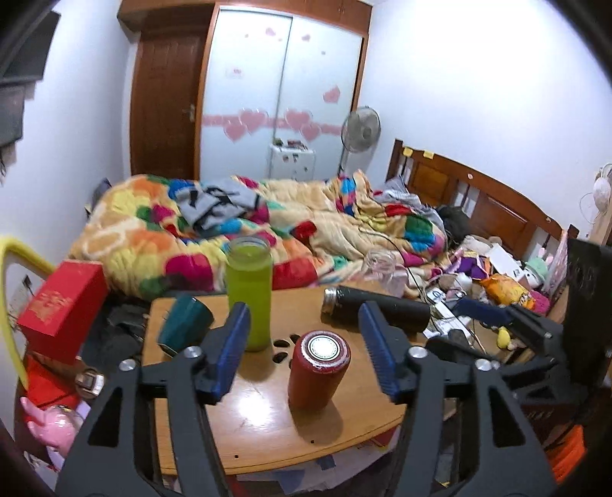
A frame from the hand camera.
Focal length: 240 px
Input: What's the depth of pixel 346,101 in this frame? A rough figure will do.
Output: Pixel 346,101 sits about 2.1 m away.
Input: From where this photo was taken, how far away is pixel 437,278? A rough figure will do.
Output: Maybe 0.9 m.
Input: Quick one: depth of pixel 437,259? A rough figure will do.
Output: It's roughly 0.9 m from the lens.
